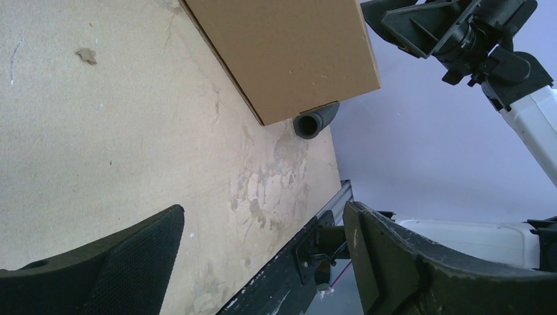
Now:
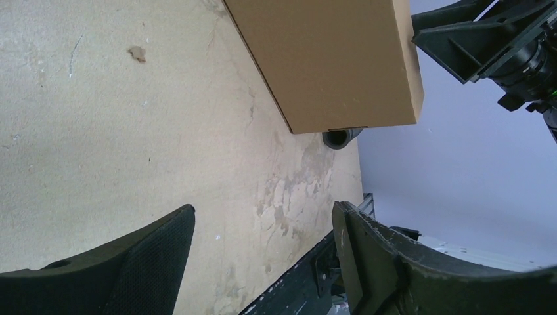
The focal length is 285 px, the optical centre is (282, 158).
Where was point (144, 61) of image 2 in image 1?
[95, 63]
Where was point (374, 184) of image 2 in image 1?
[349, 168]
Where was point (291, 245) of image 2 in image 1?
[270, 237]
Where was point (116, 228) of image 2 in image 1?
[80, 235]
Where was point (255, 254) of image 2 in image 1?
[232, 248]
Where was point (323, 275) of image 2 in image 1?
[305, 263]
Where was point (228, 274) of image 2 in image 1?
[206, 271]
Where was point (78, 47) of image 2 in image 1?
[18, 52]
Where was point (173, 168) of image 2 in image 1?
[137, 170]
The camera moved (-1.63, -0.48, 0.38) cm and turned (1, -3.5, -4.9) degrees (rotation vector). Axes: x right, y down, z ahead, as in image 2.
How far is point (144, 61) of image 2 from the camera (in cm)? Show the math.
In image 1: (95, 63)
Lens distortion: small
With the camera's turn undone = (95, 63) rotated by (-1, 3.5, 4.9) degrees = (128, 58)
Parallax in x = 128 - 144 = -16 px
Pixels from centre = 128 - 282 = -154 px
Depth = (focal length · move right - pixels from centre · move ahead) / parallax = (285 · (-1.63) - (-154) · 0.38) / (-16) = (-464.55 - (-58.52)) / (-16) = -406.03 / (-16) = 25.4 cm
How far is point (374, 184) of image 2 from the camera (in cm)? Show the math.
In image 1: (349, 168)
Lens distortion: small
With the camera's turn undone = (349, 168) rotated by (-1, 3.5, 4.9) degrees = (366, 180)
Parallax in x = 366 - 374 = -8 px, too small to triangulate
Depth ≈ 79.9 cm
